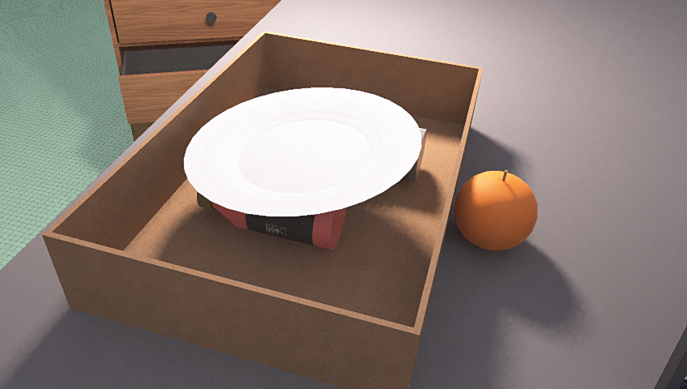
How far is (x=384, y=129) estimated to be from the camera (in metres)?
0.509

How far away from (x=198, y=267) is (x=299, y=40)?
0.317m

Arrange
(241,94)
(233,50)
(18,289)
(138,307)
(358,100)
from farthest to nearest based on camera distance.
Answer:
(233,50) → (241,94) → (358,100) → (18,289) → (138,307)

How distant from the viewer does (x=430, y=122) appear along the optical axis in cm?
66.4

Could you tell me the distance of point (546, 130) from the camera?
66.8 centimetres

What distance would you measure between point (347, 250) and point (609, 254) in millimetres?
234

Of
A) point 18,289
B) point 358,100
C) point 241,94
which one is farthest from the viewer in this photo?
point 241,94

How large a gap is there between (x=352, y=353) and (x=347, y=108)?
0.260 meters

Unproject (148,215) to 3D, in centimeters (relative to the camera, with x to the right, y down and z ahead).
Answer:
(-17.3, 1.9, 50.3)

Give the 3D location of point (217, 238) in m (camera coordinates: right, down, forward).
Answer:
(-0.110, 0.038, 0.493)

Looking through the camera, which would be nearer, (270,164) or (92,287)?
(92,287)

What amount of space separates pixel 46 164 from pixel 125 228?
5.240ft

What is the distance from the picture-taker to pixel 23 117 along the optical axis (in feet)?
6.795

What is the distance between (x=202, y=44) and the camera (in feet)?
5.924

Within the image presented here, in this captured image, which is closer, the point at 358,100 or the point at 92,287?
the point at 92,287

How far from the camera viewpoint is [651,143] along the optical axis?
0.656 metres

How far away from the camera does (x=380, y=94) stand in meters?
0.672

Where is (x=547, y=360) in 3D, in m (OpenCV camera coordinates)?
(0.148, 0.121, 0.413)

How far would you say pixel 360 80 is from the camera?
0.669m

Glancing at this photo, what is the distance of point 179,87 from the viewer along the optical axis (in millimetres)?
1464

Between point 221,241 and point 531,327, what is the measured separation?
263mm

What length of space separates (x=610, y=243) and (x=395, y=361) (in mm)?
273
